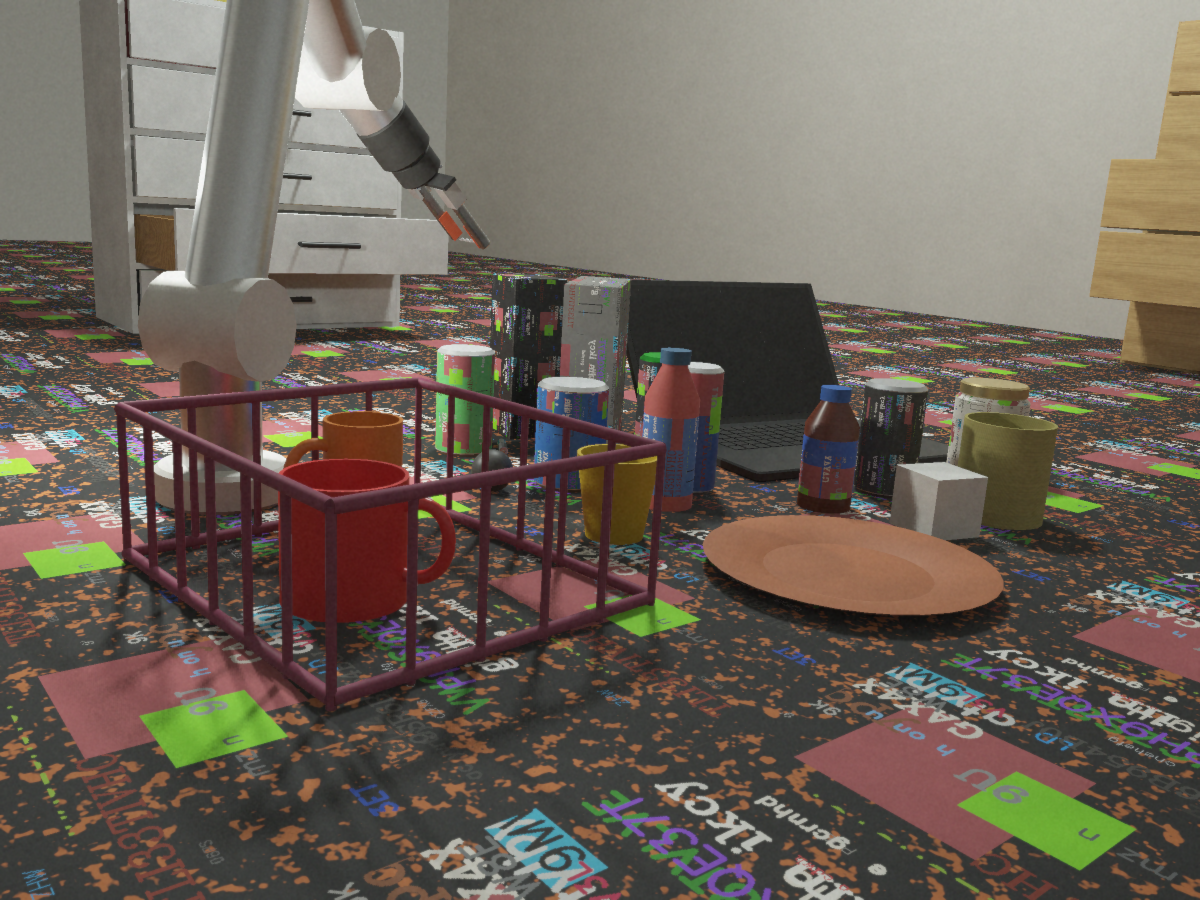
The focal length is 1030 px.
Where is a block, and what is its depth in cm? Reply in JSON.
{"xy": [938, 500], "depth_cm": 95.7}
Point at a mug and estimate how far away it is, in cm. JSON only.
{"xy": [1010, 465], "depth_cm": 100.7}
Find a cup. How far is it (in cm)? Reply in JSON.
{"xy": [625, 500], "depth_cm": 88.7}
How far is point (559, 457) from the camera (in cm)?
104.8
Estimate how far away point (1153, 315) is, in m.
2.398
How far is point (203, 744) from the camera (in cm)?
54.0
